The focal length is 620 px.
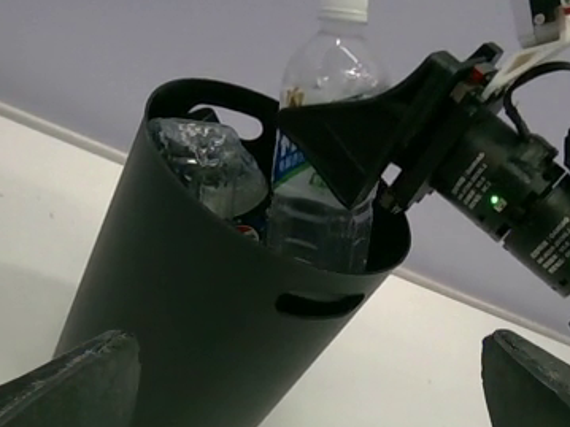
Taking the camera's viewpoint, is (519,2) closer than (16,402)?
No

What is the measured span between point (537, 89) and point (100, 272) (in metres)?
0.593

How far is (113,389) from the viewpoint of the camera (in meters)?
0.134

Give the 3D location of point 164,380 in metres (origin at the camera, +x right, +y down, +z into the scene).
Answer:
(-0.077, 0.108, 0.399)

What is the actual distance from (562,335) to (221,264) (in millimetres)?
851

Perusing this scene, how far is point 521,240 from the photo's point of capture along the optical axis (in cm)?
33.5

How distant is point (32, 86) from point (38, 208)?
0.609 feet

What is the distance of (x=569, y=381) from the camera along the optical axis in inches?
3.95

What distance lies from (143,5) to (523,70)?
0.496 m

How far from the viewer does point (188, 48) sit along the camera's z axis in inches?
28.87

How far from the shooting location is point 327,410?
614 millimetres

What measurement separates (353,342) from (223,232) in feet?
1.405

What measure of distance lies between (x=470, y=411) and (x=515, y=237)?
457 millimetres

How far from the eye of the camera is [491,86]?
1.075 ft

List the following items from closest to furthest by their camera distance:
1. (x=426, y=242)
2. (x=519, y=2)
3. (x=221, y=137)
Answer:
(x=519, y=2)
(x=221, y=137)
(x=426, y=242)

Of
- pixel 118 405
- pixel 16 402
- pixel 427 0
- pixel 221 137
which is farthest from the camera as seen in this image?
pixel 427 0

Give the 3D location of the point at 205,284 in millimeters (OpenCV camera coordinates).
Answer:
(-44, 40, 351)

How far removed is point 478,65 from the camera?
13.36 inches

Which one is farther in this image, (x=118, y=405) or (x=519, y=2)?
(x=519, y=2)

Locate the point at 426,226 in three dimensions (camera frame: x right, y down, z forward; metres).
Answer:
(0.202, 0.018, 0.876)

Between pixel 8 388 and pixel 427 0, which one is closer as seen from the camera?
pixel 8 388

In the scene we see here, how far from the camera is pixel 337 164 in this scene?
370 millimetres

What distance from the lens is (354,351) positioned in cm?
70.7
